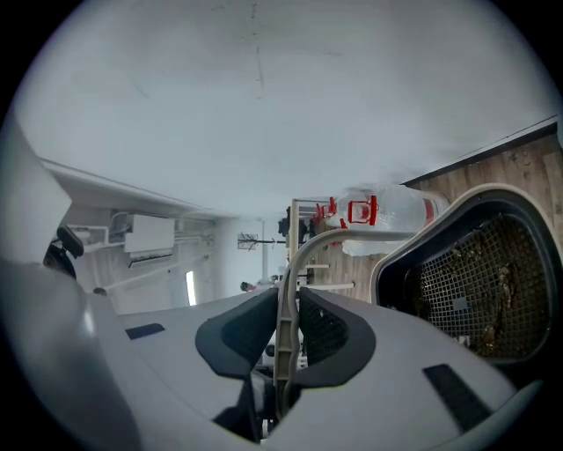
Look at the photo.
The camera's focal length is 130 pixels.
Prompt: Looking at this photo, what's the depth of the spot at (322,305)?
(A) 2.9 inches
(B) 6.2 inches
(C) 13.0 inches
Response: (A)

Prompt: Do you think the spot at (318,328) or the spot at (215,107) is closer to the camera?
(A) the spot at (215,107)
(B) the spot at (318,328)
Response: (B)

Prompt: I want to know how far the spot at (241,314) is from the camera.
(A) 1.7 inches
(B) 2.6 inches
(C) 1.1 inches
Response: (B)

